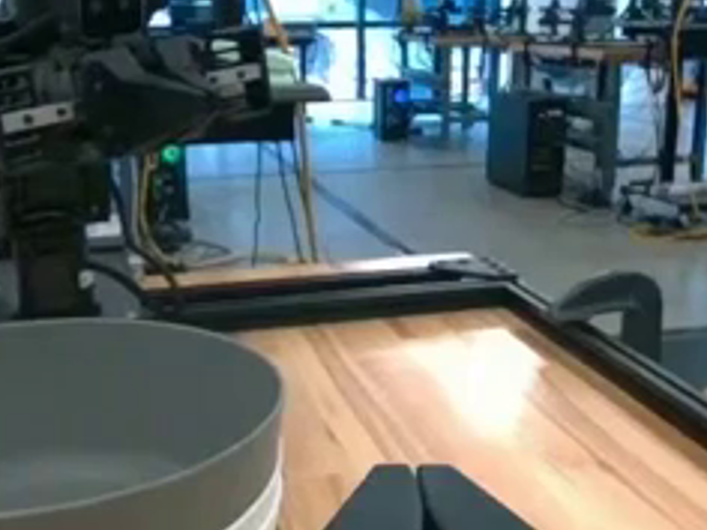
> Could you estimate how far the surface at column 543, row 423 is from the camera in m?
0.597
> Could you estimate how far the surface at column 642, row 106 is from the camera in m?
5.158
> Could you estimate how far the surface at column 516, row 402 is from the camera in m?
0.629
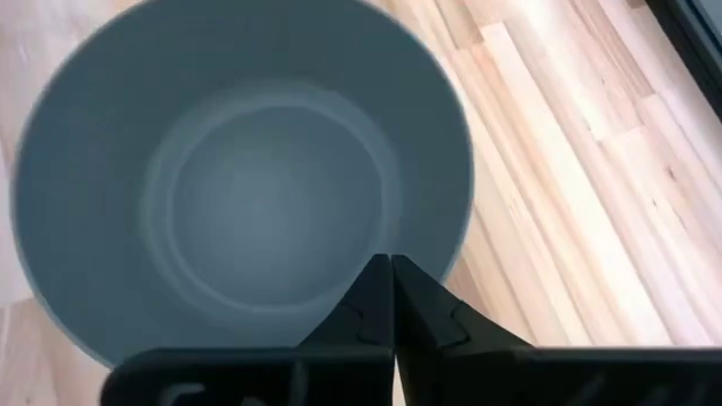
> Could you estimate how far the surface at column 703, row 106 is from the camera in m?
0.311
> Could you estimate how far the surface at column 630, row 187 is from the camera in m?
0.287
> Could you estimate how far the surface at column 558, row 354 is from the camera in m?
0.036
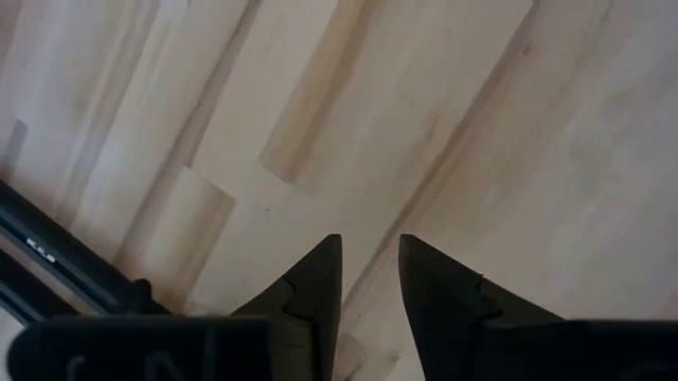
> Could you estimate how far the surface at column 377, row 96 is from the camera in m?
0.198
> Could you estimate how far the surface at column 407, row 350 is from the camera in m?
0.212
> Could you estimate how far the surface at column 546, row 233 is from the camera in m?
0.186
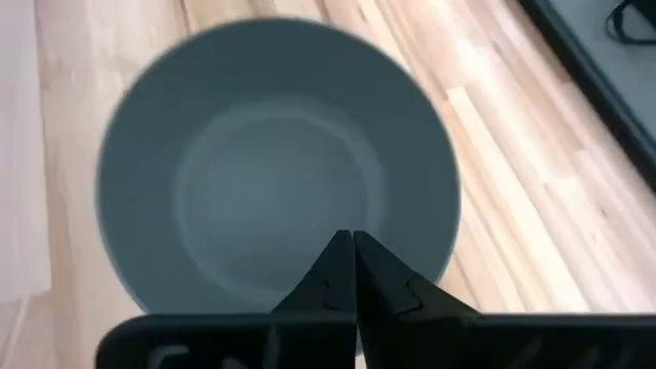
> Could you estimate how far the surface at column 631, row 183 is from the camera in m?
0.332
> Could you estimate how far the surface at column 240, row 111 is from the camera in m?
0.200
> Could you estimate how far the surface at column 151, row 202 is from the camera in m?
0.164
